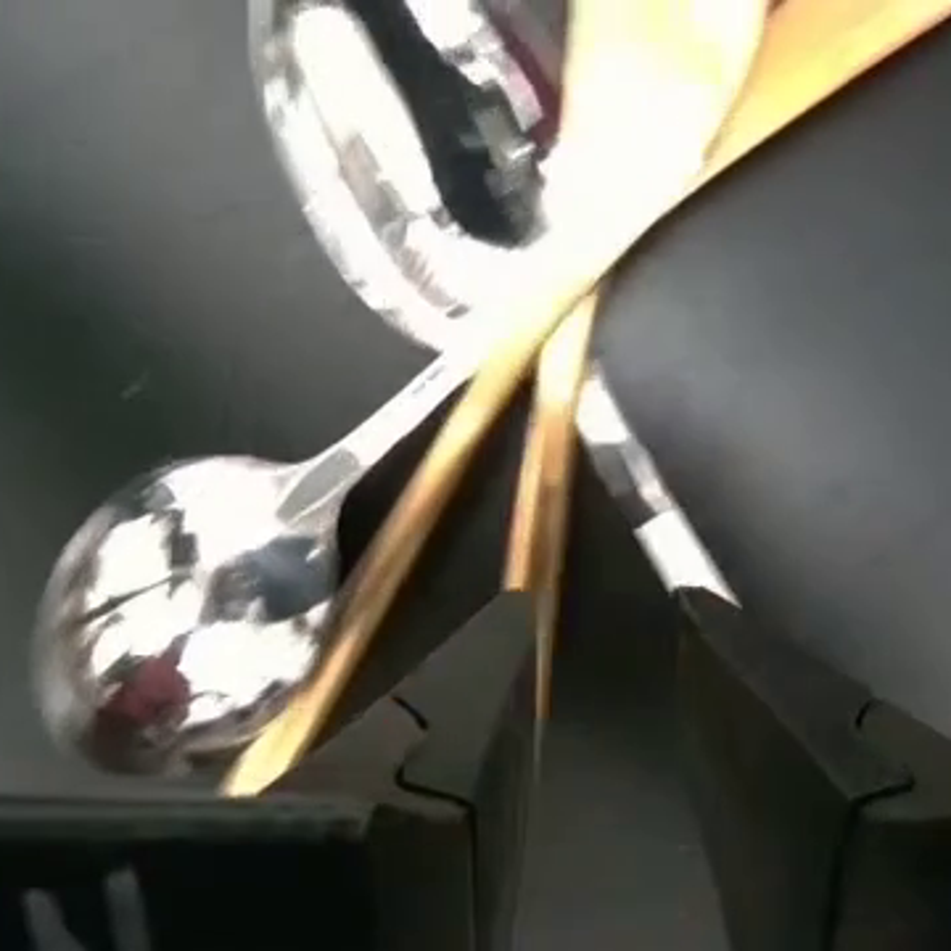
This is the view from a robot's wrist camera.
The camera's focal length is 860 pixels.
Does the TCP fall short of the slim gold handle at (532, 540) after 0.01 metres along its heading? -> Yes
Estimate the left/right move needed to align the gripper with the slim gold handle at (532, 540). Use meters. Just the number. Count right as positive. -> -0.009
